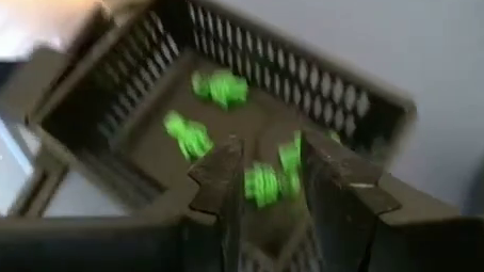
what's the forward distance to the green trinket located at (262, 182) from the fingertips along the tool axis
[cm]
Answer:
6.6cm.
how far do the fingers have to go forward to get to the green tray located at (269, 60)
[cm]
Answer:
9.1cm.
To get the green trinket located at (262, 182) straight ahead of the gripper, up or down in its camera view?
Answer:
Down.
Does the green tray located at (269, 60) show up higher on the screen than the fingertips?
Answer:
Yes.
